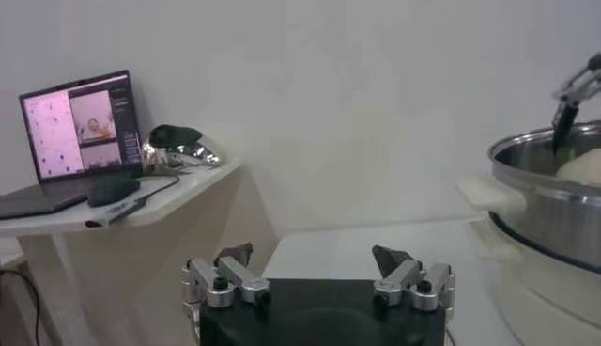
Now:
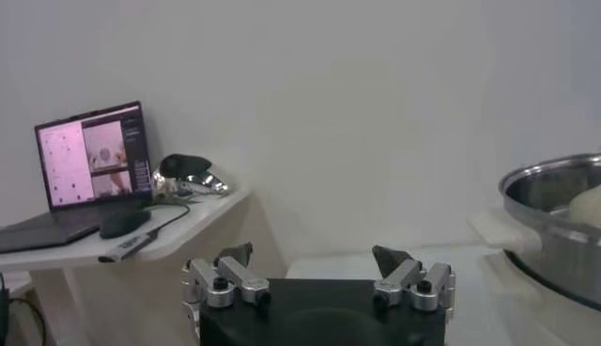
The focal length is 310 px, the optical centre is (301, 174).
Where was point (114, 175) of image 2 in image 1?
[103, 146]
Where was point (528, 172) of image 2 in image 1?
[518, 140]
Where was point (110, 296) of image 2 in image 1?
[103, 268]
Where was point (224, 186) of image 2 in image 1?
[216, 158]
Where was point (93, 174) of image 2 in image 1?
[82, 145]
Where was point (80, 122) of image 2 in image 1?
[66, 92]
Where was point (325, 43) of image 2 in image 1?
[319, 11]
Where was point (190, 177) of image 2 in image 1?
[180, 147]
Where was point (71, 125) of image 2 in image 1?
[58, 94]
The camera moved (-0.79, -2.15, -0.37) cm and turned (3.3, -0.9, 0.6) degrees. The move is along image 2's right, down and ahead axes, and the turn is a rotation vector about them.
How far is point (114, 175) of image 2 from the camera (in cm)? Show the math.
In image 1: (103, 146)
Lens distortion: small
With the camera's turn undone = (103, 146) rotated by (-3.3, 0.9, -0.6) degrees = (110, 166)
Disparity in y = 166 - 175 = -9 px, too small to triangulate
Depth by eye ~ 78.1 cm
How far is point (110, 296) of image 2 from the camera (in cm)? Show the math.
In image 1: (103, 268)
Lens distortion: small
With the camera's turn undone = (103, 268) rotated by (-3.3, 0.9, -0.6) degrees = (107, 289)
Disparity in y = 289 - 296 = -7 px, too small to triangulate
Depth by eye ~ 92.5 cm
